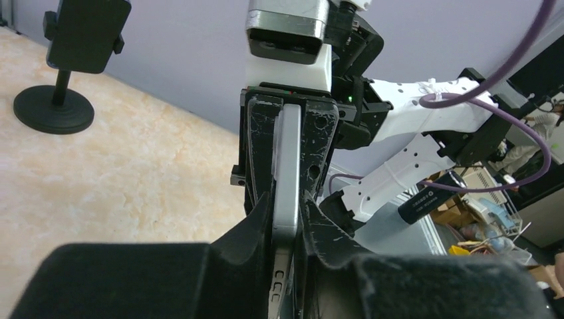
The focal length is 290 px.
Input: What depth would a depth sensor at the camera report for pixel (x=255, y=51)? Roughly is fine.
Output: 18 centimeters
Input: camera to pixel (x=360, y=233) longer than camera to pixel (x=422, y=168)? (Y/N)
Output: Y
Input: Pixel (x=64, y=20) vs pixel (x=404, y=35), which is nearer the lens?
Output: pixel (x=64, y=20)
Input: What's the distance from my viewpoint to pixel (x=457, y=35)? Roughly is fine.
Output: 63 centimeters
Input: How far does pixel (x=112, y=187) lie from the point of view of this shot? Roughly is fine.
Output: 48 centimeters
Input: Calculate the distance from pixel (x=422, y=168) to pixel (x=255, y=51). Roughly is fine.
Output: 40 centimeters
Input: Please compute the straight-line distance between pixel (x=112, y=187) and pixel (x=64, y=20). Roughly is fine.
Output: 26 centimeters
